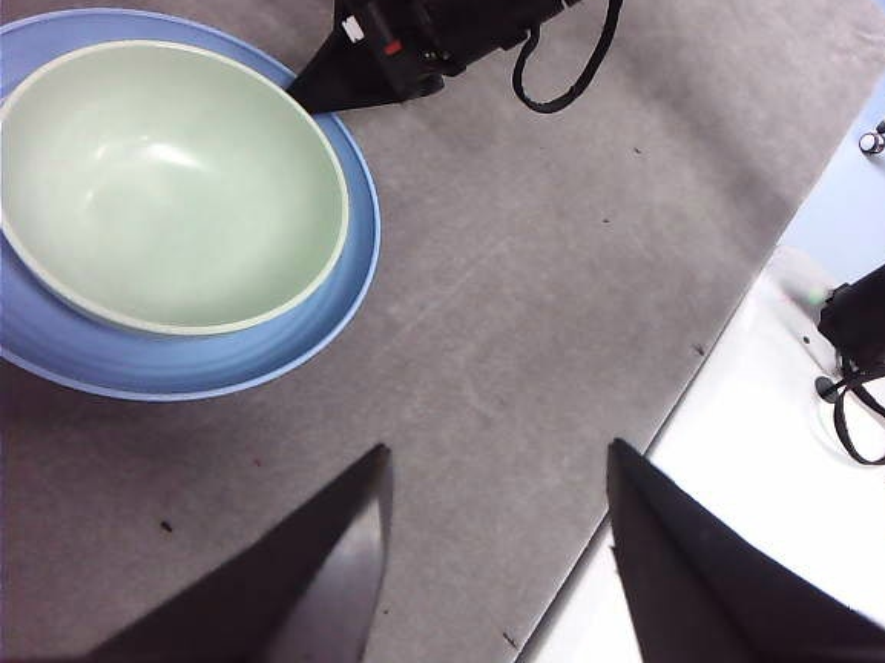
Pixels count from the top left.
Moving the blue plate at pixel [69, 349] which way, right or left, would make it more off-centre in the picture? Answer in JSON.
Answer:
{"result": "left"}
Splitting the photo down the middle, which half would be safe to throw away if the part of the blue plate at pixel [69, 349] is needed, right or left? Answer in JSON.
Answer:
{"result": "right"}
